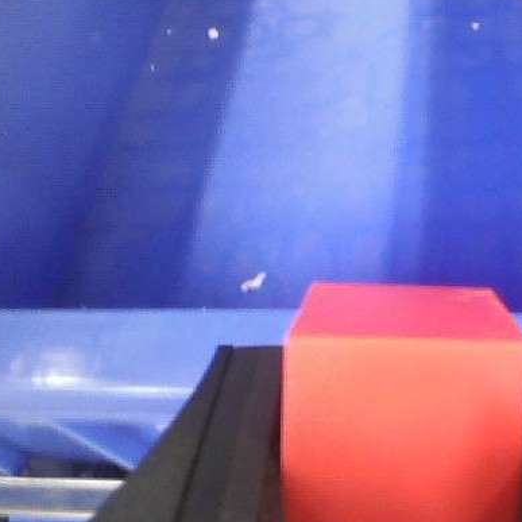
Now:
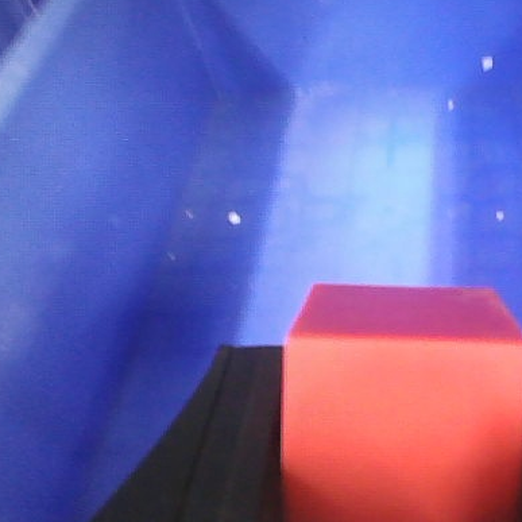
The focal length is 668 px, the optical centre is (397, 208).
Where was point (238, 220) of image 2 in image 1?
[217, 35]
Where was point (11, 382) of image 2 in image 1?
out of view
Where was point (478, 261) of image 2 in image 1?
[452, 65]
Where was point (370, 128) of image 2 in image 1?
out of view
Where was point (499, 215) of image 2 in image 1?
[475, 25]
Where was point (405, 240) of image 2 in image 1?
[381, 50]
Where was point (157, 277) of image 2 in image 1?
[138, 84]
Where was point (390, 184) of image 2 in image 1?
[367, 1]
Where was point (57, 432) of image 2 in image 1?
[44, 196]
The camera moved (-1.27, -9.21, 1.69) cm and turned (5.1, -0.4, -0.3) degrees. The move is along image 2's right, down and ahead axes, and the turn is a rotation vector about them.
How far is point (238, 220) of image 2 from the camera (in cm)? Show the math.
Match in image 1: (217, 35)
Lens distortion: small
Without the rotation = (217, 35) rotated by (-5.1, 0.4, 0.3) degrees = (226, 97)
Shift in y = 97 - 220 = -123 px
Pixels from centre = 97 - 208 = -111 px
Depth = (focal length · move down - pixels from centre · move ahead) / shift = (668 · (-9.21) - (-111) · 1.69) / (-123) = (-6152.28 - (-187.59)) / (-123) = -5964.69 / (-123) = 48.5 cm
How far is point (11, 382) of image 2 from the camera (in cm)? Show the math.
Match in image 1: out of view, so can't triangulate
Depth ≈ 32.0 cm
